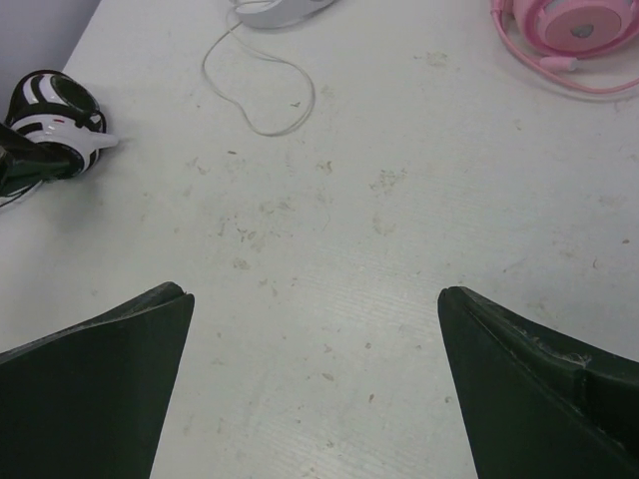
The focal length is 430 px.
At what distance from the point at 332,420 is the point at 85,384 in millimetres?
314

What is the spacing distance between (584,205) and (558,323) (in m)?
0.101

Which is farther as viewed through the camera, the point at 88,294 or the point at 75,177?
the point at 75,177

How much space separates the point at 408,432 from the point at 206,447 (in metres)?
0.188

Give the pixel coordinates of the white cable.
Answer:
(279,130)

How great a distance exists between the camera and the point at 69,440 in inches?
3.13

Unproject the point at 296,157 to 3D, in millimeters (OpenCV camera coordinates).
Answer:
(-25, -89, 472)

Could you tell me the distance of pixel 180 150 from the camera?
53.9 cm

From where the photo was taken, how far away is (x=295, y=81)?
51.0 centimetres

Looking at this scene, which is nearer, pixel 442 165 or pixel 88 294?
pixel 442 165

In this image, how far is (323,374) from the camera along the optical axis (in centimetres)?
38.2

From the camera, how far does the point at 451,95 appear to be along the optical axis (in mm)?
430

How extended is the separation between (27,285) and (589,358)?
2.109 feet

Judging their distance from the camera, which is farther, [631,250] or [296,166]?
[296,166]

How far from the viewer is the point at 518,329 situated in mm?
97

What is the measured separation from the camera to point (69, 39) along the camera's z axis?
721mm

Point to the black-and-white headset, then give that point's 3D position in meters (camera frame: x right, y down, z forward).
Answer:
(56, 120), at (-0.315, -0.143, 0.515)

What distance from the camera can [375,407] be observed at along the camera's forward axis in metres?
0.358

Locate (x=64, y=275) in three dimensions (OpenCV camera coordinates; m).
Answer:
(-0.319, 0.046, 0.539)
